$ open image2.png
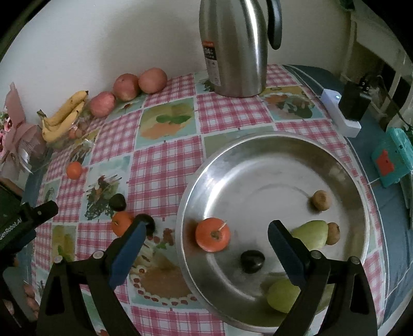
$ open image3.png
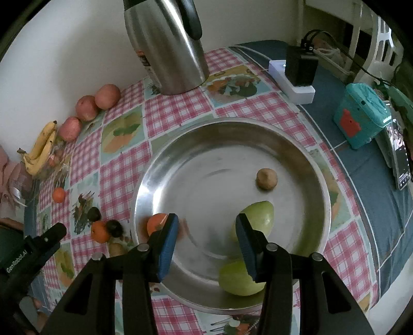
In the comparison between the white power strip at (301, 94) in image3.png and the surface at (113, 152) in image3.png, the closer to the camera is the white power strip at (301, 94) in image3.png.
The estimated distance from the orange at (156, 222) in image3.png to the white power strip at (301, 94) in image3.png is 28.5 cm.
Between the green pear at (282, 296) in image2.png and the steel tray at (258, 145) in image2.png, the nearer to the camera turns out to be the green pear.
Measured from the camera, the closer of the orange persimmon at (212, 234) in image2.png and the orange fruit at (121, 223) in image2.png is the orange persimmon.
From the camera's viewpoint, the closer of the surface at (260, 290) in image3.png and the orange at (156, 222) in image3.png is the surface at (260, 290) in image3.png.
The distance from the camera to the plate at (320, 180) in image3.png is 14.0 cm.
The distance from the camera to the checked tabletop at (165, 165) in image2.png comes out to 22.9 cm.
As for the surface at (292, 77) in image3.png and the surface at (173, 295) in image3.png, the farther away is the surface at (292, 77) in image3.png.
